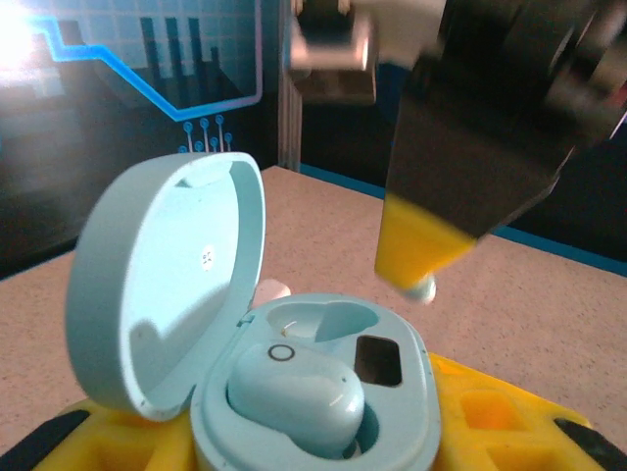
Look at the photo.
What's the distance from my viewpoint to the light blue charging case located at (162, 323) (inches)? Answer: 2.6 in
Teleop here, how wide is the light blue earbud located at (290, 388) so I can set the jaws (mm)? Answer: 12 mm
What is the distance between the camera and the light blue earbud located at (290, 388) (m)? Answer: 0.053 m
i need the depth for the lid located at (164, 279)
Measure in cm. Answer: 6.6 cm
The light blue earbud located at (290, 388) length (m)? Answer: 0.020 m
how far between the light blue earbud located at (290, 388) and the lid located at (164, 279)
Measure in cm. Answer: 2.9 cm
